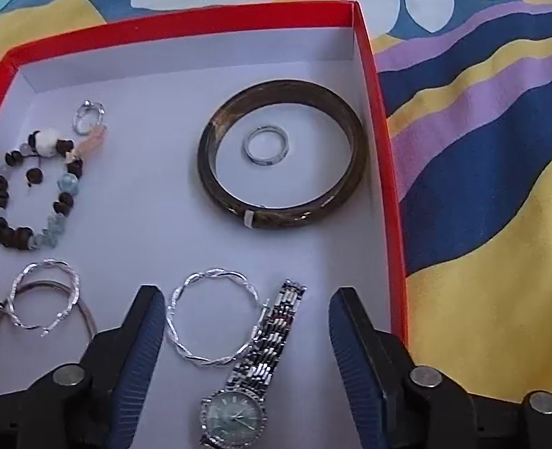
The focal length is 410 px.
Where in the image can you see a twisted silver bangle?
(214, 324)

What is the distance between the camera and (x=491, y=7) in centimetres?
20.2

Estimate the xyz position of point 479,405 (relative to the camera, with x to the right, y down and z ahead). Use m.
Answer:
(0.044, 0.039, 0.075)

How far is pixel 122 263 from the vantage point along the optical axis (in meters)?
0.175

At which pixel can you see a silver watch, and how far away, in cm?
(245,382), 14.8 cm

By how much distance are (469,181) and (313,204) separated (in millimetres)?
69

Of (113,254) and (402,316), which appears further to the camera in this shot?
(113,254)

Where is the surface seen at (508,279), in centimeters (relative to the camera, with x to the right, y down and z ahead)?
(9.3, 2.3, 14.6)

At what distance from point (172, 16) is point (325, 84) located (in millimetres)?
85

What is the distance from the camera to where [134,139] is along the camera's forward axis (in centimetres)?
20.1

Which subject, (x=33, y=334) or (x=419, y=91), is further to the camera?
(x=419, y=91)

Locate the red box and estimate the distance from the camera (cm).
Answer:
(392, 203), 13.5 cm

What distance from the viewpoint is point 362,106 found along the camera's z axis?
179 mm

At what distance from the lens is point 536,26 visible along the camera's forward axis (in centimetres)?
19.1

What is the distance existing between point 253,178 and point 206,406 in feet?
0.325

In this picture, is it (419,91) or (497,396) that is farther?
(419,91)

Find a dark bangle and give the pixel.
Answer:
(282, 153)

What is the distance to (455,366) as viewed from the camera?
0.453 ft

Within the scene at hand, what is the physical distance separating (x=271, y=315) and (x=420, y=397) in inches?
3.48

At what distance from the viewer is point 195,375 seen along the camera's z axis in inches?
6.03

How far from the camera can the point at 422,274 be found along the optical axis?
154 millimetres
